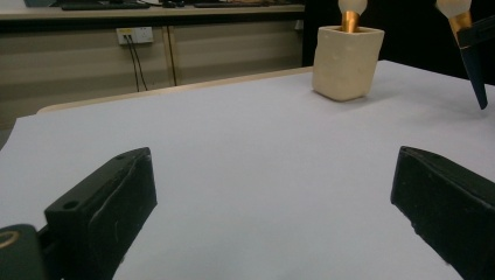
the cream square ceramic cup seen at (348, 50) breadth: 0.099 m
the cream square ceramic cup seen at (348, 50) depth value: 0.377 m
